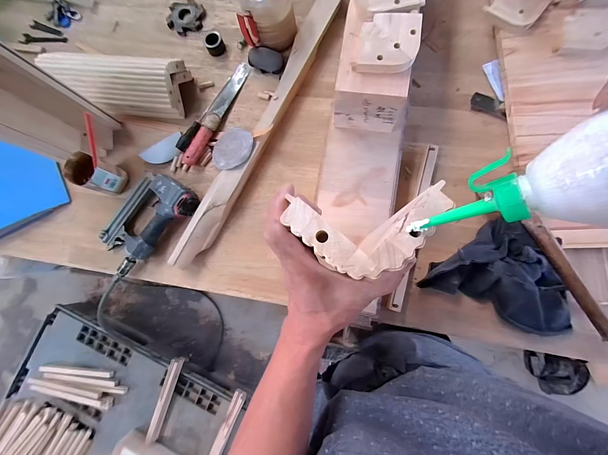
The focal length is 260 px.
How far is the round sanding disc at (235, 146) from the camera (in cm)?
62.4
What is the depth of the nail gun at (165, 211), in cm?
61.4
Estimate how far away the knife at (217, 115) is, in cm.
64.6
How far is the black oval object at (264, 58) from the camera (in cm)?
65.6
